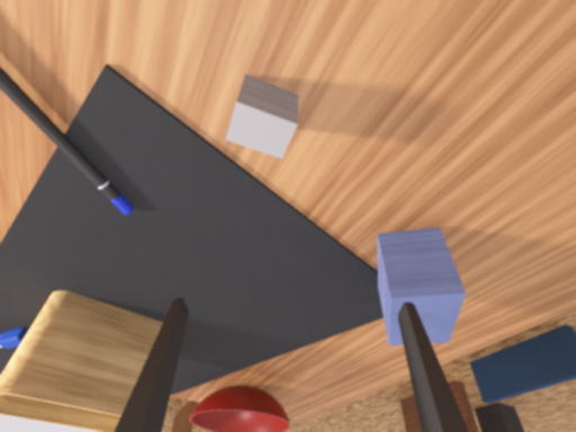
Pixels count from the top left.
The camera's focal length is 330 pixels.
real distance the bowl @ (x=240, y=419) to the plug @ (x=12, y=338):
328 mm.
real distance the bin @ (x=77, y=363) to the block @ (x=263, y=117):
264 mm.
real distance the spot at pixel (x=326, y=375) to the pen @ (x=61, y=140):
392 mm.
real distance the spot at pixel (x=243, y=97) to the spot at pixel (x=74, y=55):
83 mm.
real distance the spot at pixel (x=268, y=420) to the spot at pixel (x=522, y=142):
500 mm.
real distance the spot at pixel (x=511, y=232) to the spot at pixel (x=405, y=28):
161 mm.
